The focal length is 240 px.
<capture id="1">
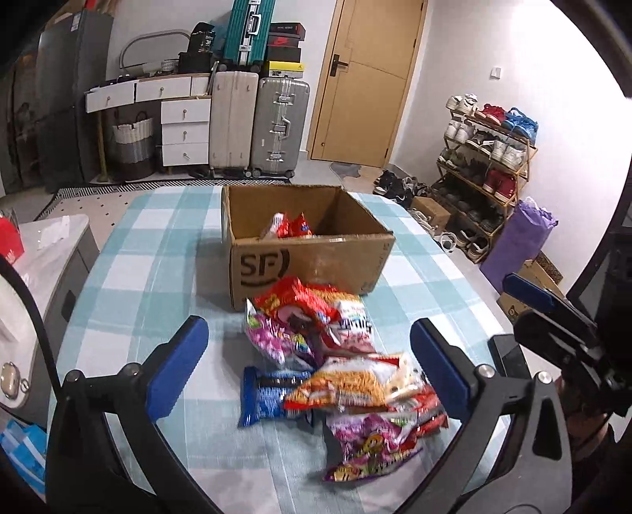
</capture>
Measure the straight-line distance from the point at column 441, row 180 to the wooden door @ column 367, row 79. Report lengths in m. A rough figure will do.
1.6 meters.
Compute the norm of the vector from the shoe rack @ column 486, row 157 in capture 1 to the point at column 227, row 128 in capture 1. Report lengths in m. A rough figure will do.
2.2 meters.
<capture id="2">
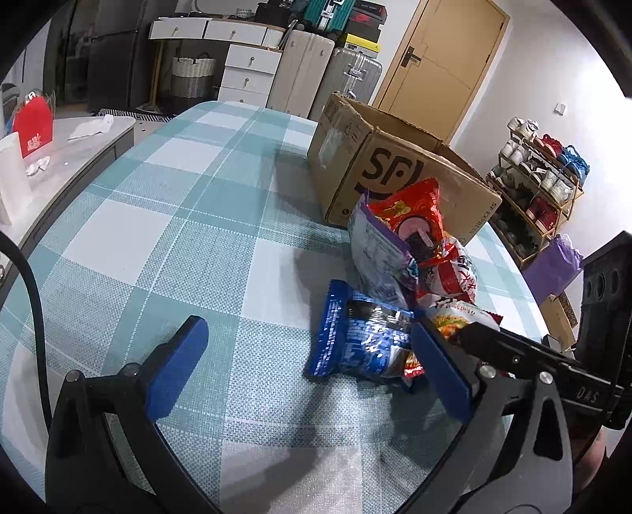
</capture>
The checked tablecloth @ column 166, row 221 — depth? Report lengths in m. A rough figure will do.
0.2 meters.
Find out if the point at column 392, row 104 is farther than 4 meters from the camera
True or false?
False.
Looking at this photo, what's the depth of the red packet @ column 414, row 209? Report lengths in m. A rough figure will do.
0.2 meters.
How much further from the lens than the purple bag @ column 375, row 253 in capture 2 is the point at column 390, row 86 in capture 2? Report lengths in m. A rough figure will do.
2.0 meters.
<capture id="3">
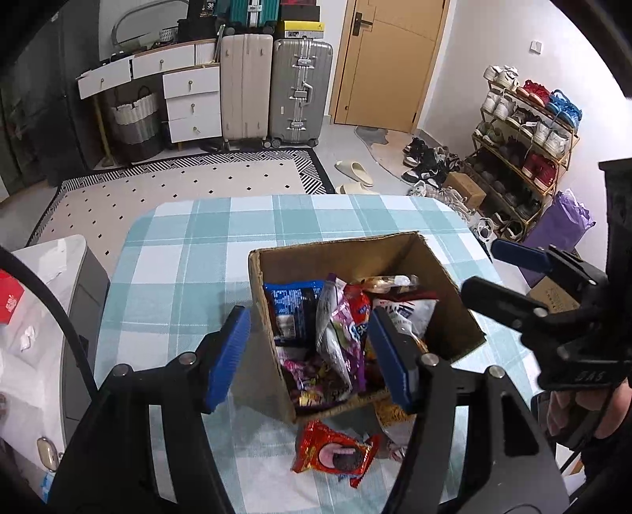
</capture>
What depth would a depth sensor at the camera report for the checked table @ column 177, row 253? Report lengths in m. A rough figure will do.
0.4 meters.
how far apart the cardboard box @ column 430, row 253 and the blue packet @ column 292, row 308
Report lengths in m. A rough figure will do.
0.2 meters.
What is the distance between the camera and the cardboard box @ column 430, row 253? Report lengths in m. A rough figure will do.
0.3 meters.
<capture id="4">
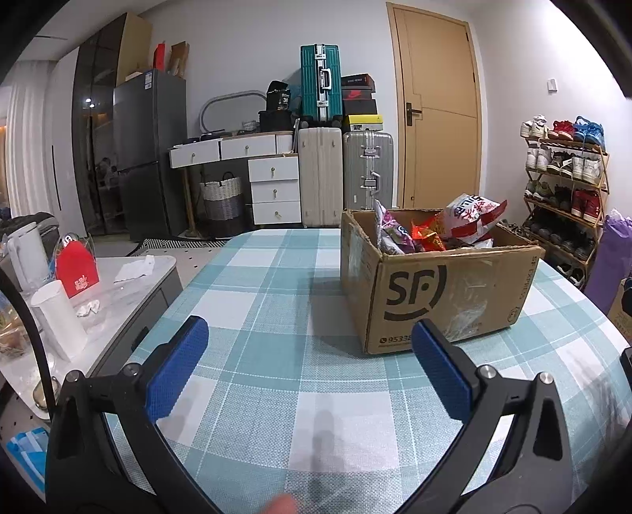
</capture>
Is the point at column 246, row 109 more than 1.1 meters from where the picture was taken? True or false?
True.
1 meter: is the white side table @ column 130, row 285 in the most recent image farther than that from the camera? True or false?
False.
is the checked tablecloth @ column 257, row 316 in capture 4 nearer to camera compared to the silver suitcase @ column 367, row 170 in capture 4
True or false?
True.
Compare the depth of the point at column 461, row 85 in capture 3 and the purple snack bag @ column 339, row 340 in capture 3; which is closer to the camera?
The purple snack bag @ column 339, row 340 in capture 3.
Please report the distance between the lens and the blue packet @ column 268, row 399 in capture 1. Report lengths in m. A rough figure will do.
0.2 meters.
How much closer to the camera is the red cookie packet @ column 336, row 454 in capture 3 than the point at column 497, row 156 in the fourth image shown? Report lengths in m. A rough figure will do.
2.0 meters.
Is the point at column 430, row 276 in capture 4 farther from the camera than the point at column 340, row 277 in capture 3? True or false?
False.
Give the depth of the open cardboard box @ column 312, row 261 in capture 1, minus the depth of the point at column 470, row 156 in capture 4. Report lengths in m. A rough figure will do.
-2.1 meters.
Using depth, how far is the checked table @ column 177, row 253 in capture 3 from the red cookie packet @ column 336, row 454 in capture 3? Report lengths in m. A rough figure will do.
0.4 meters.
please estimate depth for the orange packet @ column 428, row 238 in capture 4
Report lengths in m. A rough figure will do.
0.3 meters.
